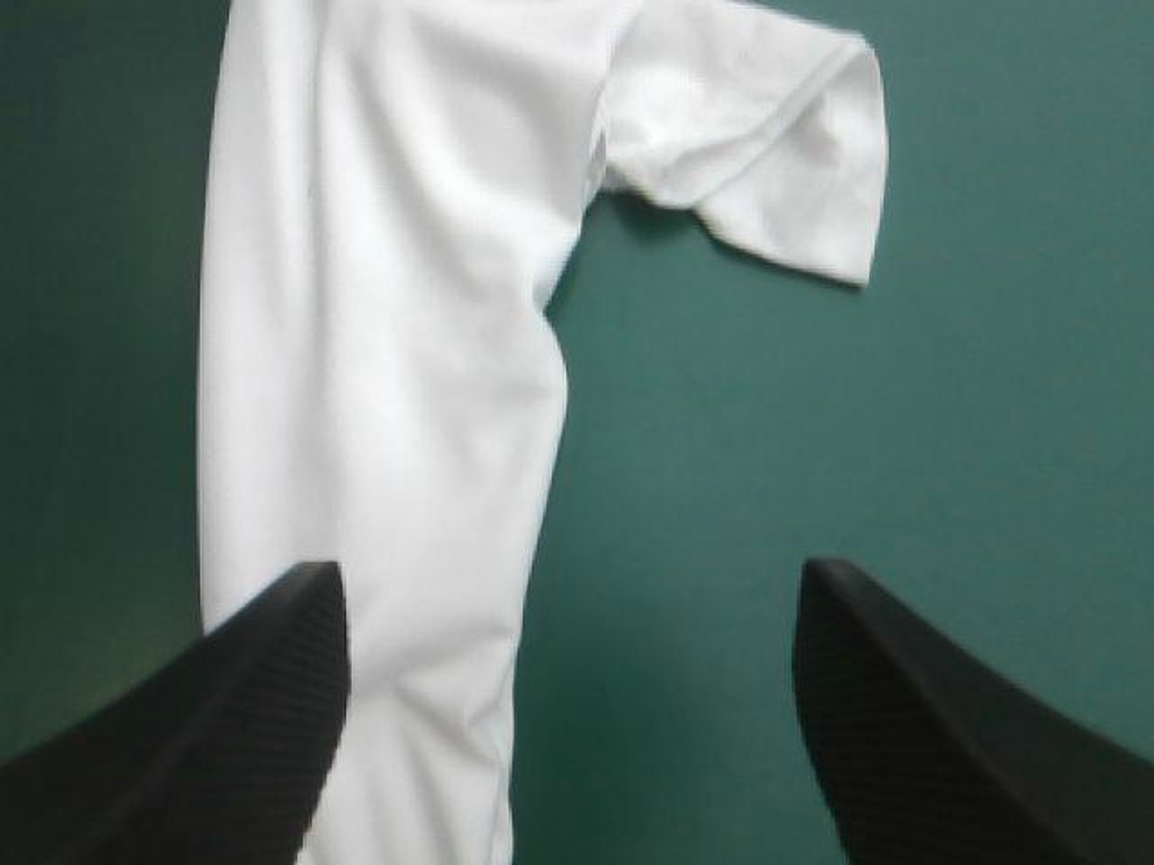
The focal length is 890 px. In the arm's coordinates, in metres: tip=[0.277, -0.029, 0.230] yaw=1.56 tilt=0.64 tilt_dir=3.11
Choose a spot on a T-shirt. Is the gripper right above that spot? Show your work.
T-shirt: pixel (390, 379)
Going straight down, the gripper lands at: (573, 633)
Error right in the picture ≈ -0.055 m
Error up in the picture ≈ 0.079 m
Picture right, in the arm's axes = (cos(yaw), sin(yaw)) = (cos(1.56), sin(1.56)) = (0.011, 1.000)
Picture up, in the arm's axes = (-sin(yaw), cos(yaw)) = (-1.000, 0.011)
Move = error right * picture right + error up * picture up = -0.055 * (0.011, 1.000) + 0.079 * (-1.000, 0.011) = (-0.080, -0.054) m
New position = tip + move = (0.277, -0.029) + (-0.080, -0.054) = (0.197, -0.083) m
Distance to move = sqrt((-0.080)^2 + (-0.054)^2) = 0.097 m
Lined up (within 0.02 m)? 0.097 >= 0.02, so no
